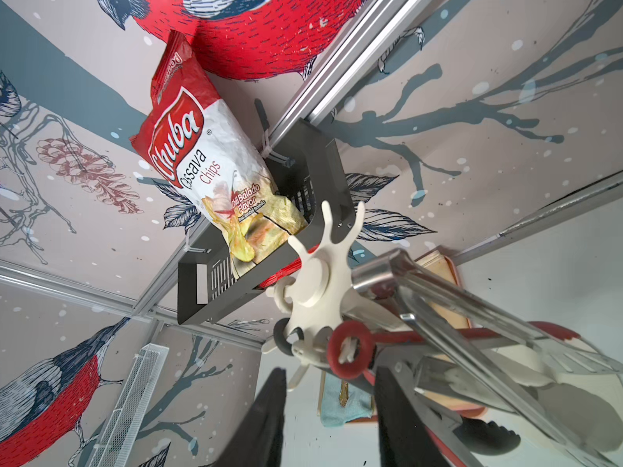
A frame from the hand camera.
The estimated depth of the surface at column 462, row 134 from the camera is 384 millimetres.
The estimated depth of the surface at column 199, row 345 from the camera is 903 millimetres.
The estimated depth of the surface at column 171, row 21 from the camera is 299 millimetres.
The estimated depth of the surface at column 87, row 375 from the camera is 714 millimetres.
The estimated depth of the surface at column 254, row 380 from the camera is 969 millimetres.
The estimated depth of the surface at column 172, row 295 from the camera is 805 millimetres.
